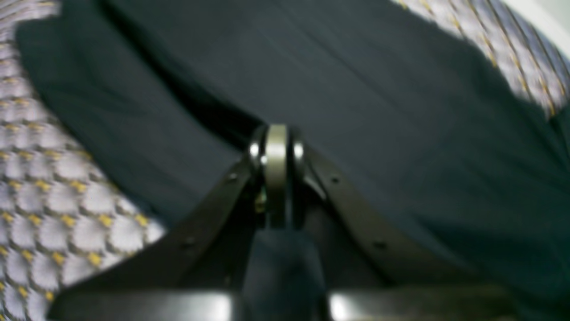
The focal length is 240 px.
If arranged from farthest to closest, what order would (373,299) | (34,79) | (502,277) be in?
(34,79) > (502,277) > (373,299)

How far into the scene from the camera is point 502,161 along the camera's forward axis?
21.7 cm

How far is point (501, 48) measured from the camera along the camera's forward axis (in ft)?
0.88

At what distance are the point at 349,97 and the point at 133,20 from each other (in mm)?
241

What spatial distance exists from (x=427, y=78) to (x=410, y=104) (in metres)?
0.04

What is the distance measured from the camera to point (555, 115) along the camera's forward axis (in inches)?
9.28

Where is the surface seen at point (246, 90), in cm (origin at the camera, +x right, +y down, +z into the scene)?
(-3.7, -6.7, 23.3)

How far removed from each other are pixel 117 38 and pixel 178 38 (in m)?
0.06

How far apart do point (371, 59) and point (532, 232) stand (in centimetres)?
20.7

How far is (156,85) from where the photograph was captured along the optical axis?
8.96 inches

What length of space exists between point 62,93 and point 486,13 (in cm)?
46.6

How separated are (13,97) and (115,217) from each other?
16.5 centimetres

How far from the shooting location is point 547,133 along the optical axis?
0.23 m

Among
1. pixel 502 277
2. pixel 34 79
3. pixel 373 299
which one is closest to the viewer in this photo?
pixel 373 299

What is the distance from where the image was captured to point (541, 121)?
0.761 ft

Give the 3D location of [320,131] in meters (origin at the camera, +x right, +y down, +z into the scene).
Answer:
(0.032, -0.026, 0.221)

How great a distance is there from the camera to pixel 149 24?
256mm

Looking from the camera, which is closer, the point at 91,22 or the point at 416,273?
the point at 416,273

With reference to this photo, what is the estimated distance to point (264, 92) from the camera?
233mm

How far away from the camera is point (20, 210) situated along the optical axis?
0.19 m

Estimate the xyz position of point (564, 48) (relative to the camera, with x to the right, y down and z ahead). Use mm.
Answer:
(325, -131, 276)

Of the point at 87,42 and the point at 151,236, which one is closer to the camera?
the point at 151,236

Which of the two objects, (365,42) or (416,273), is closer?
(416,273)
